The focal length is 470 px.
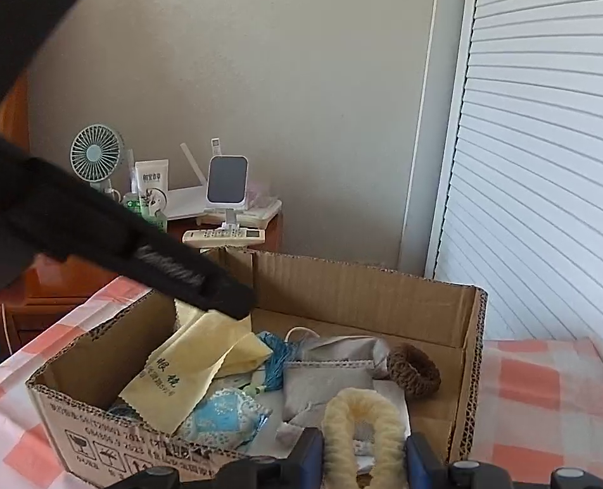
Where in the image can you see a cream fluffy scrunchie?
(362, 461)

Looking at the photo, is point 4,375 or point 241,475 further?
point 4,375

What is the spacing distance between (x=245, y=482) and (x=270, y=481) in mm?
11

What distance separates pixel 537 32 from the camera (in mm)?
571

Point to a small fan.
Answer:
[93,154]

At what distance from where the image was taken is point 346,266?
1.386 feet

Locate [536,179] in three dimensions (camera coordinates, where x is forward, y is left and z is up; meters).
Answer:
(0.589, -0.315, 0.100)

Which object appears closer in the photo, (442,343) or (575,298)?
(442,343)

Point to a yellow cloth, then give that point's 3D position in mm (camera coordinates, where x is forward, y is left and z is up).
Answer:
(190,364), at (323, 80, -82)

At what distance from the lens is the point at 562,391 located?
35.0 centimetres

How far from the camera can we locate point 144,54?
0.902 m

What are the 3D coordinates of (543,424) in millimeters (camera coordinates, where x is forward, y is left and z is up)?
(315, -189, -138)

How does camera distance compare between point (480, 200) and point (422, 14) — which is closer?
point (480, 200)

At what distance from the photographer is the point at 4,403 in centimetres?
33.2

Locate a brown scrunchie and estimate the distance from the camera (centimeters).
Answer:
[417, 371], 33.2 centimeters

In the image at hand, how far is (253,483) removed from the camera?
82 mm

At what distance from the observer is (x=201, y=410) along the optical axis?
28.6cm

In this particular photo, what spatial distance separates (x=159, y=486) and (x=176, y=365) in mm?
252

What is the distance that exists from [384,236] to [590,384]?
72.3cm

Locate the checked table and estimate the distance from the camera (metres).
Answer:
(545, 393), 0.350 metres

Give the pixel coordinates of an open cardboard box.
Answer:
[463,329]

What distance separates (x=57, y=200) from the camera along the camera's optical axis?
11.4cm

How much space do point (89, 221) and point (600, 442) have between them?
0.373 metres
